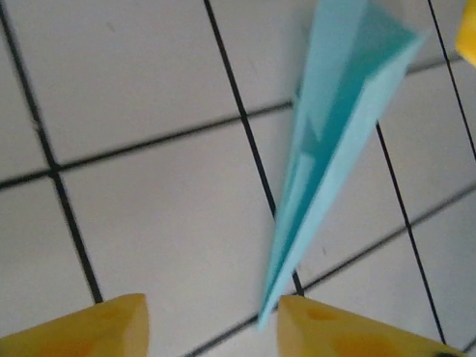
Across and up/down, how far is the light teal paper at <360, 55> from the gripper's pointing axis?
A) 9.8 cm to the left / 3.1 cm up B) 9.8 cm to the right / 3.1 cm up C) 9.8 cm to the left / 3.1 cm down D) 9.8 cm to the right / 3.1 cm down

B

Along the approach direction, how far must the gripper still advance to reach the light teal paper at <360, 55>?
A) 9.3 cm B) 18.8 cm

B

